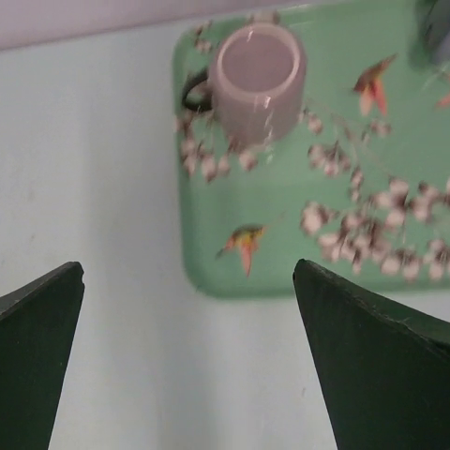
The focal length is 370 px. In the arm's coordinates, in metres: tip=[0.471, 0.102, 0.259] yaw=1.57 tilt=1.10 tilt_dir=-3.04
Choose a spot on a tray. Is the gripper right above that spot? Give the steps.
Tray: pixel (327, 47)
Spot straight below the gripper: (234, 287)
Error right in the picture ≈ 0.109 m
Error up in the picture ≈ 0.254 m
Picture right, in the arm's axes = (cos(yaw), sin(yaw)) = (cos(1.57), sin(1.57)) = (0.001, 1.000)
Picture up, in the arm's axes = (-sin(yaw), cos(yaw)) = (-1.000, 0.001)
Move = error right * picture right + error up * picture up = 0.109 * (0.001, 1.000) + 0.254 * (-1.000, 0.001) = (-0.254, 0.109) m
Target = tip + move = (0.471, 0.102) + (-0.254, 0.109) = (0.217, 0.211) m
Length of the move = sqrt((-0.254)^2 + 0.109^2) = 0.276 m
Lined up (within 0.02 m)? 0.276 >= 0.02, so no
